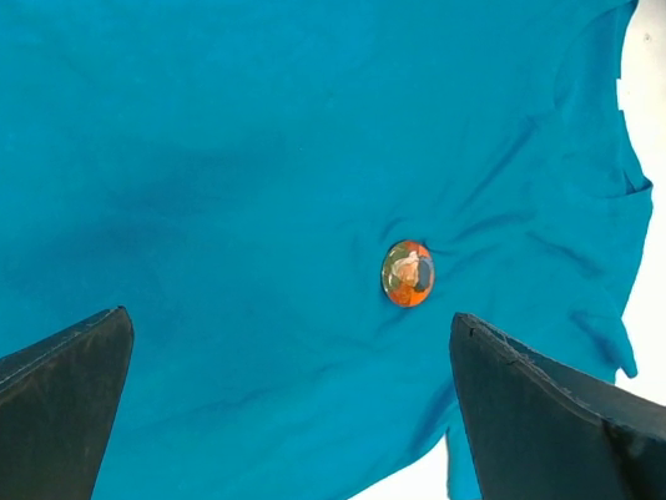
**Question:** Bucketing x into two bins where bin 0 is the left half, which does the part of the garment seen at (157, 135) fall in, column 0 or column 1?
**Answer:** column 0

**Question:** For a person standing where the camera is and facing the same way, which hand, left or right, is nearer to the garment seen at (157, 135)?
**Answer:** left

